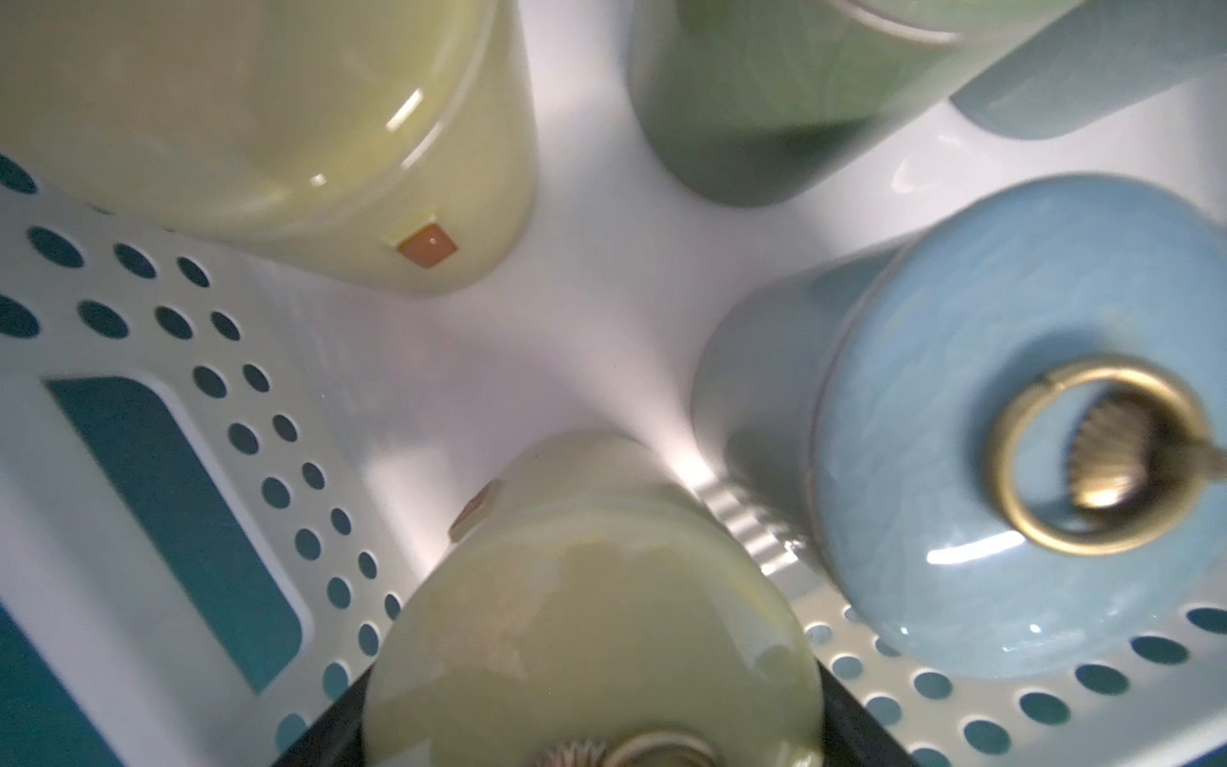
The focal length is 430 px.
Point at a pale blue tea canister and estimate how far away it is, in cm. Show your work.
Position in the image: (960, 401)
Edges: (920, 234), (1091, 655)
Apparent size = √((1091 − 920)² + (655 − 234)²) = 454 px
Actual size ≈ 6.8 cm
Distance from the camera = focal length × actual size / apparent size = 430 × 6.8 / 454 = 6.4 cm
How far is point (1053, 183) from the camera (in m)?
0.061
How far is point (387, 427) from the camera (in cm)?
14.2
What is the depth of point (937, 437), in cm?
6.1
